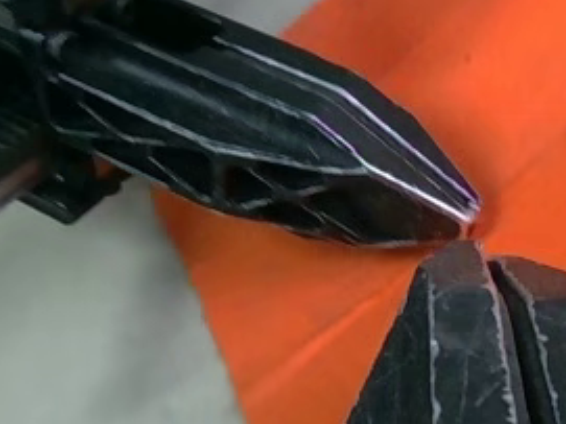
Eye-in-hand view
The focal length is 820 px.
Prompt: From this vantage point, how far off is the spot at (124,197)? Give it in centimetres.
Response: Estimated at 18.4 centimetres.

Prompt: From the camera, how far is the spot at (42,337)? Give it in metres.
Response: The depth is 0.178 metres.

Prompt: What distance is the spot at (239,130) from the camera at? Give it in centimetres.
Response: About 12.4 centimetres.

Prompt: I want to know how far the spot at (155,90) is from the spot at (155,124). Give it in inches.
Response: Roughly 0.2 inches in a straight line.

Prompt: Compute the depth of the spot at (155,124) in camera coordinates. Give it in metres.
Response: Looks like 0.128 metres.

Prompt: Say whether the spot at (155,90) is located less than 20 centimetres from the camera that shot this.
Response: Yes

